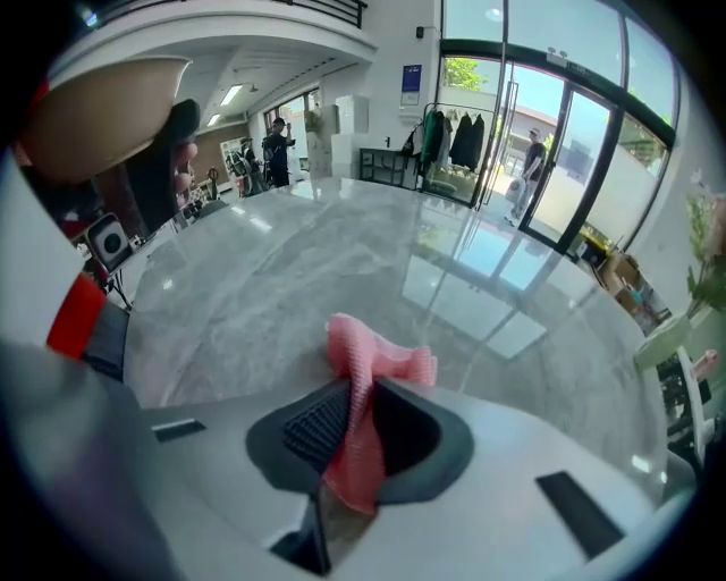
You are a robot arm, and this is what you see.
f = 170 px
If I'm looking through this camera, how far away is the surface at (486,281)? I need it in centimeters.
Around 20.5 cm

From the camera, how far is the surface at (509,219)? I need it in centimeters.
Around 215.4 cm

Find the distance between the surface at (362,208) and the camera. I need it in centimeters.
Around 35.0 cm

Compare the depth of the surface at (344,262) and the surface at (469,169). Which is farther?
The surface at (469,169)

